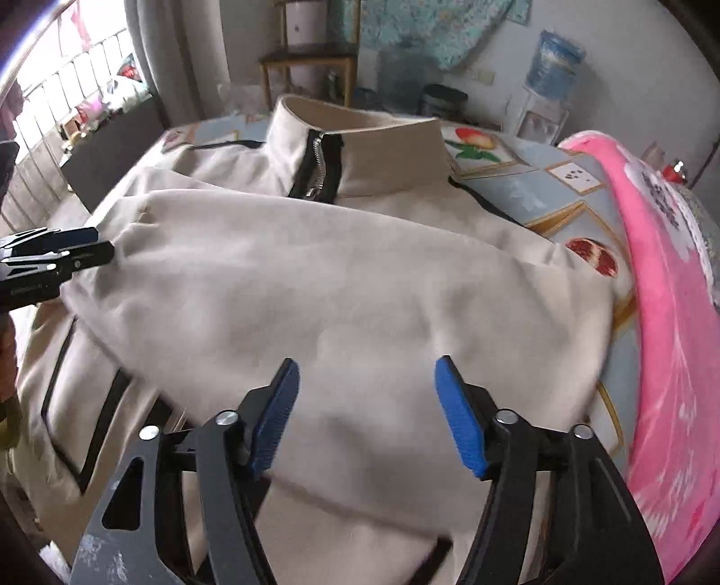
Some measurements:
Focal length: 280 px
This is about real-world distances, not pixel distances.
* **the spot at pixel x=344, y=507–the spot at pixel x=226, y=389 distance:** 0.080m
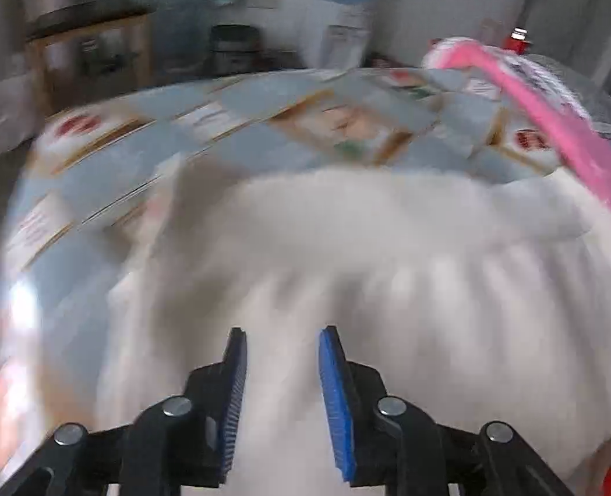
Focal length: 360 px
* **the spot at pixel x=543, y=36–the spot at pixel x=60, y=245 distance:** 2.847m
